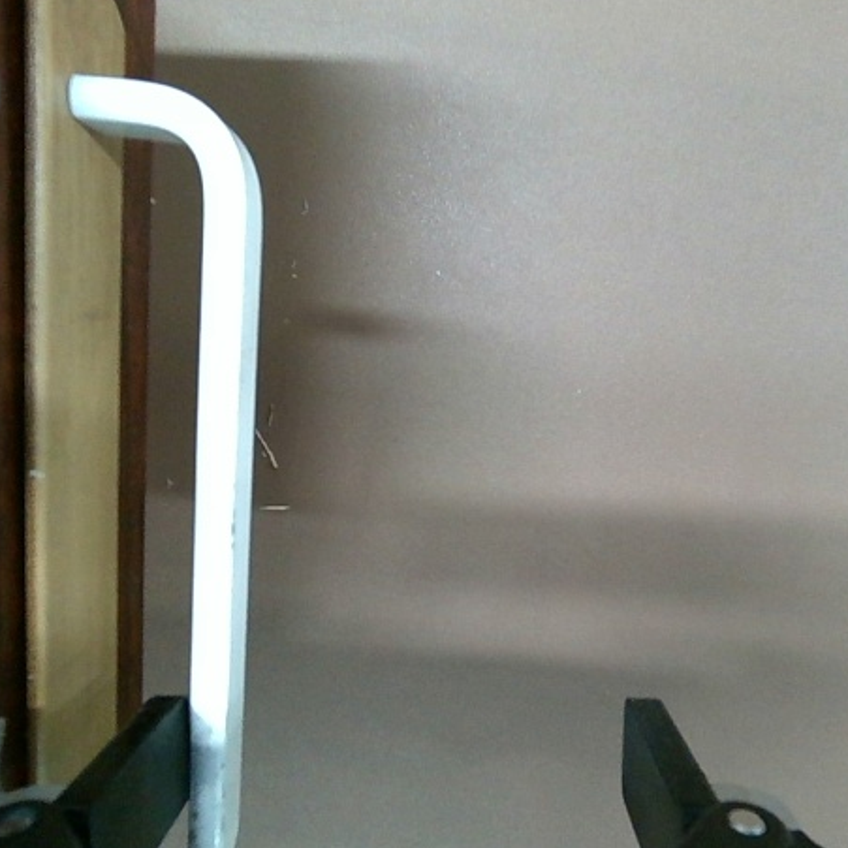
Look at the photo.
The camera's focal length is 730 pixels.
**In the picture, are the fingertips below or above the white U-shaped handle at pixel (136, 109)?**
below

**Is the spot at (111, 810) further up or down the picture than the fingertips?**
down

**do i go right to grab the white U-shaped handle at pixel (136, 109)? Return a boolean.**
false

